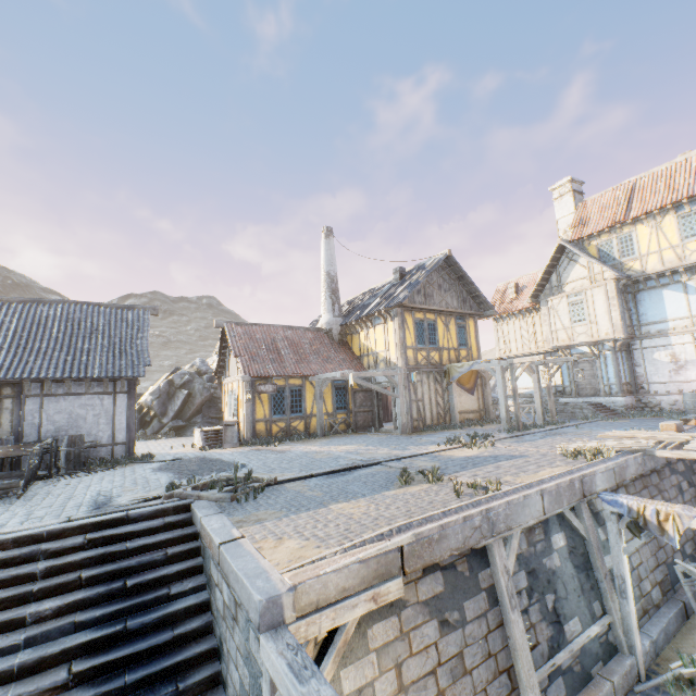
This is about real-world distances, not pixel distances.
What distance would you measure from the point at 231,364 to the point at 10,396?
814cm

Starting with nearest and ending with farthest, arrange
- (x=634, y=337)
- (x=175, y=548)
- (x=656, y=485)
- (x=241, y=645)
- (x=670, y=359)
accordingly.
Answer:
(x=241, y=645)
(x=175, y=548)
(x=656, y=485)
(x=670, y=359)
(x=634, y=337)

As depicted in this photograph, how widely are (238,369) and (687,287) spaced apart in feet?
70.8

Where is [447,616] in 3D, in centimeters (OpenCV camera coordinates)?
(133, 359, 466)

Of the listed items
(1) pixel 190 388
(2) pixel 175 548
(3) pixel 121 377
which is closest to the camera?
(2) pixel 175 548

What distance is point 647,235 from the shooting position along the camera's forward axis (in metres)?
17.4

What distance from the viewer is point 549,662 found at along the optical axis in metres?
5.27

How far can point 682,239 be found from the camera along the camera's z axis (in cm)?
1627

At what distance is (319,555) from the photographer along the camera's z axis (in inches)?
164

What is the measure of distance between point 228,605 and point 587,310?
70.3ft

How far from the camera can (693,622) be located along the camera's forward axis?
24.1ft

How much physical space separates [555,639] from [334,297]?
56.6 ft

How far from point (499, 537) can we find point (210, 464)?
8538 mm

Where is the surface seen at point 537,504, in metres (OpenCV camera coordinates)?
(3.24, 2.67, 5.95)

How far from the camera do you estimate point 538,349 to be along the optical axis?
2281cm

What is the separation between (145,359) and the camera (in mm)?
12773

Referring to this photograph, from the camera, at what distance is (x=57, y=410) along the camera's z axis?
37.9ft

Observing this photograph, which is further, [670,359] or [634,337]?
[634,337]

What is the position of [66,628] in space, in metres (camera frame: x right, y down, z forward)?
(-3.76, 3.75, 4.66)

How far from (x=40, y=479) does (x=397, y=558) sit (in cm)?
1090

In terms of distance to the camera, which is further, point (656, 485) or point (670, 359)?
point (670, 359)

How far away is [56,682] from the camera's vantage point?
4.17 metres

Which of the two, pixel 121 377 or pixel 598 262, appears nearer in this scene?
pixel 121 377
